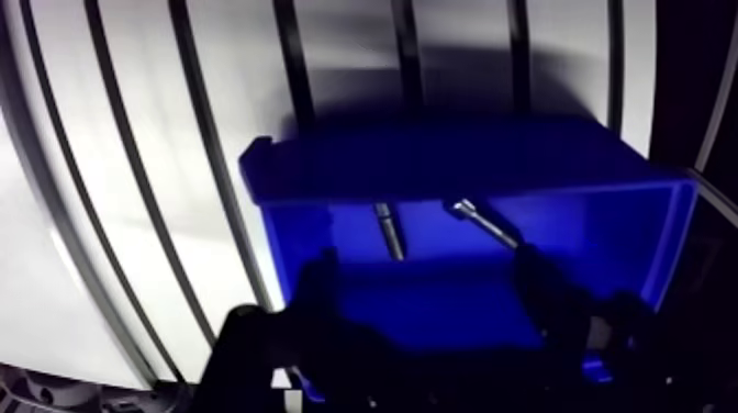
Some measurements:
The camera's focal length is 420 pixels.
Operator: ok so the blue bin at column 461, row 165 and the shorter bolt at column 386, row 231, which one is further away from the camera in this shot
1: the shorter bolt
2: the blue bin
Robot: 1: the shorter bolt
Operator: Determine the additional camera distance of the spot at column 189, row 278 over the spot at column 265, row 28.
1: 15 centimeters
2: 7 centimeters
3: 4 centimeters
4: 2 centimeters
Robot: 2: 7 centimeters
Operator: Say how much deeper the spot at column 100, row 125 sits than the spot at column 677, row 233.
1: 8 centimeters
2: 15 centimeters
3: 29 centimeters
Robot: 1: 8 centimeters
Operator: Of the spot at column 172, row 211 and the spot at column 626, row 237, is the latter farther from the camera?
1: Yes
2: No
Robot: 2: No
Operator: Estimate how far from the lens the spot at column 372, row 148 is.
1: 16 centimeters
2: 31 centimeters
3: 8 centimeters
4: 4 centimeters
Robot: 1: 16 centimeters
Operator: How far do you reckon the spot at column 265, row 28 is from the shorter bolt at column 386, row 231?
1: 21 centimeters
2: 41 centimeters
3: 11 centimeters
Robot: 3: 11 centimeters
